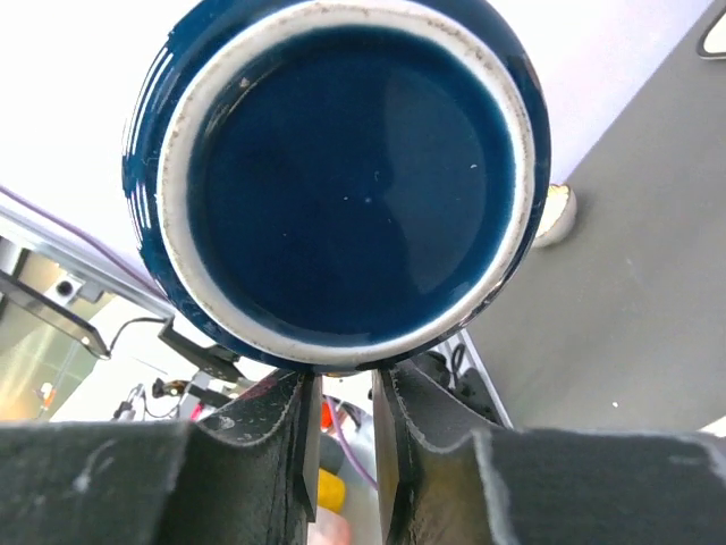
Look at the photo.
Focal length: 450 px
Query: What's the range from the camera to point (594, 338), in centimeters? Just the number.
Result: 47.2
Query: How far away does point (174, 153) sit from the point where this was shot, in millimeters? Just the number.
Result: 87
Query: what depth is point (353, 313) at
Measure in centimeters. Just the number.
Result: 11.4
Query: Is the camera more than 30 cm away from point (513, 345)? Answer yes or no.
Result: yes
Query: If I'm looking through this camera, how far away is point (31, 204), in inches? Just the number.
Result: 28.3
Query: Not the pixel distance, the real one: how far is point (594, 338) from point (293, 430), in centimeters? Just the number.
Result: 48.1
